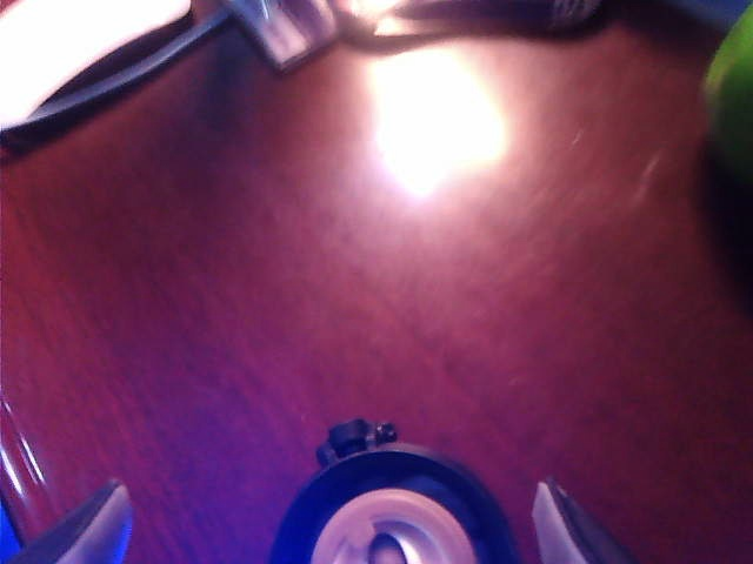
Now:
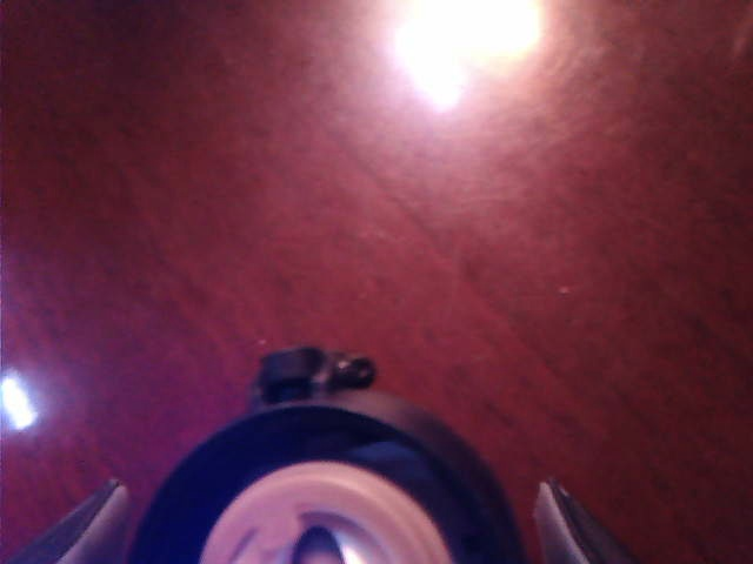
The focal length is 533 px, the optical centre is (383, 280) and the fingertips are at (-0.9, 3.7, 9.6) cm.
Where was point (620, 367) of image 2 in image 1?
[552, 435]
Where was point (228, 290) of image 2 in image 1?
[278, 380]
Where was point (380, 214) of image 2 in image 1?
[386, 326]
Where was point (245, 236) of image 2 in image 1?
[290, 341]
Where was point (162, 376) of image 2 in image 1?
[231, 443]
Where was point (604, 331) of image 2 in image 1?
[540, 410]
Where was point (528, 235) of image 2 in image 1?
[488, 343]
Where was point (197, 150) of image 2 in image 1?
[255, 279]
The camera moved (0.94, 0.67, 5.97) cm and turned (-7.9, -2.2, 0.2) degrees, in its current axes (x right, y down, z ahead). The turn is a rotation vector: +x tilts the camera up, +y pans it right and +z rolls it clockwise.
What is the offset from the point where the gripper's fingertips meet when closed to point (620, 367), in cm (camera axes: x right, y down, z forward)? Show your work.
In image 1: (552, 435)
Lens distortion: small
With the camera's turn undone = (552, 435) rotated by (7.9, 2.2, -0.2) degrees = (570, 359)
Shift in x = 570 − 620 = -50 px
Pixels from centre = 570 − 383 = 187 px
Depth = (focal length × move right − pixels from centre × move ahead) / shift = (533 × 0.94 − 187 × 5.97) / (-50) = (501.02 − 1116.39) / (-50) = -615.37 / (-50) = 12.3 cm
Right of the camera = (x − centre x) × depth / focal length = (620 − 383) × 12.3 / 533 = 5.5 cm
Down from the camera = (y − centre y) × depth / focal length = (367 − 280) × 12.3 / 533 = 2.0 cm
From the fingertips = (right, down, depth) − fingertips = (5.5, 2.0, 12.3) − (-0.9, 3.7, 9.6) = (6.4, -1.7, 2.7) cm
If I closed now, would that point be between the fingertips? no
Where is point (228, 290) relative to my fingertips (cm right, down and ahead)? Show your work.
In image 1: (278, 380)
Lens distortion: small
With the camera's turn undone = (278, 380) rotated by (7.9, 2.2, -0.2) degrees = (301, 305)
Shift in x = 301 − 228 = 73 px
Pixels from centre = 301 − 383 = -82 px
Depth = (focal length × move right − pixels from centre × move ahead) / shift = (533 × 0.94 − (-82) × 5.97) / 73 = (501.02 − (-489.54)) / 73 = 990.56 / 73 = 13.6 cm
Right of the camera = (x − centre x) × depth / focal length = (228 − 383) × 13.6 / 533 = -4.0 cm
Down from the camera = (y − centre y) × depth / focal length = (290 − 280) × 13.6 / 533 = 0.3 cm
From the fingertips = (right, down, depth) − fingertips = (-4.0, 0.3, 13.6) − (-0.9, 3.7, 9.6) = (-3.1, -3.4, 4.0) cm
If I closed now, would that point be between the fingertips? no
